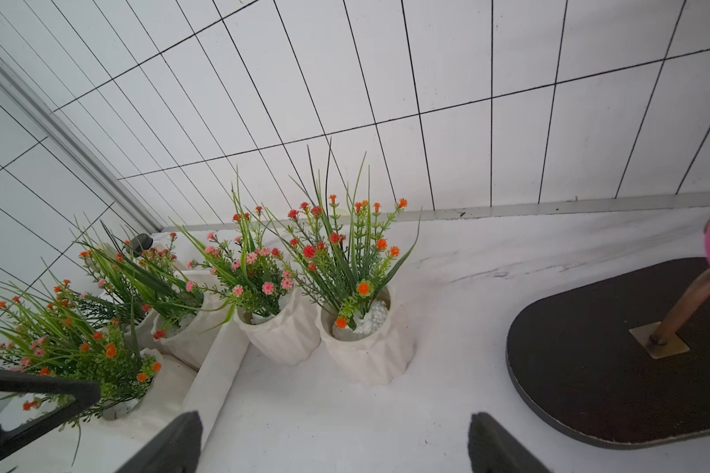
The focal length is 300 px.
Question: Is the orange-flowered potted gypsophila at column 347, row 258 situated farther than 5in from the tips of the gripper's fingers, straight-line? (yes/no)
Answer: Yes.

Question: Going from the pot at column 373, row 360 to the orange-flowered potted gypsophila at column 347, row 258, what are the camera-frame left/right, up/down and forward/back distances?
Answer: 1.0in to the left; 3.5in up; 0.7in back.

